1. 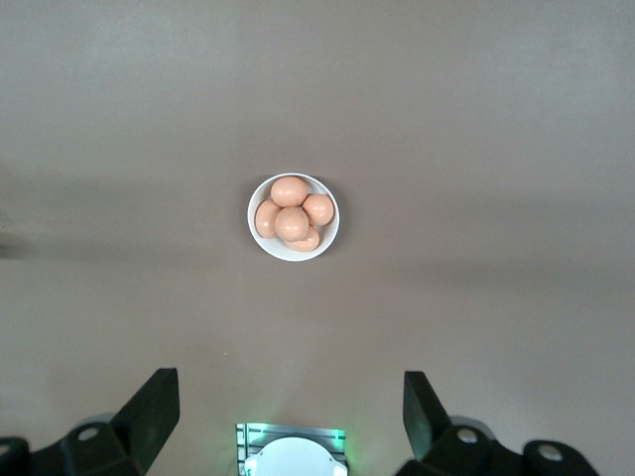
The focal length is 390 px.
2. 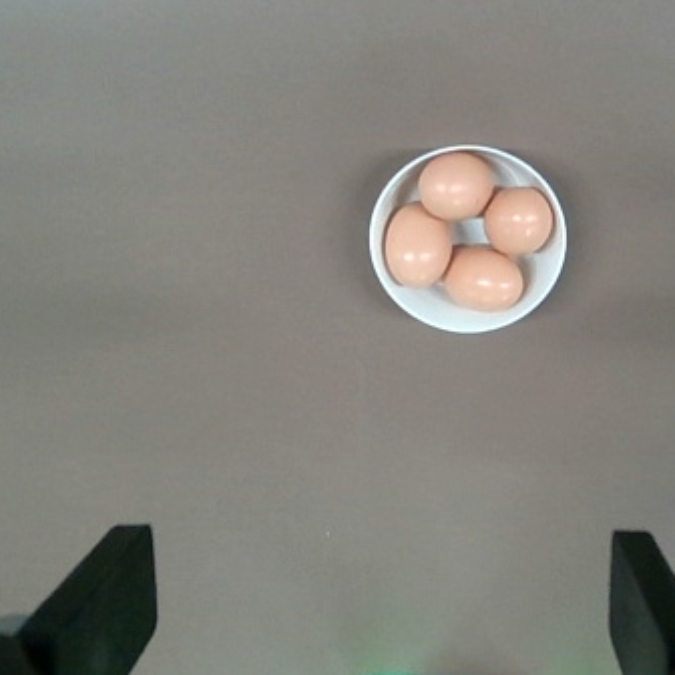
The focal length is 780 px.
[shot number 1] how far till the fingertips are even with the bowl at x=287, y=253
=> 0.368 m
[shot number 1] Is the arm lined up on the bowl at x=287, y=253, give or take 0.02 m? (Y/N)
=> N
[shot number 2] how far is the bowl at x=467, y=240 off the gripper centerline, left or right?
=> Right by 0.031 m
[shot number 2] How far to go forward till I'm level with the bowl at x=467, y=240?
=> 0.343 m
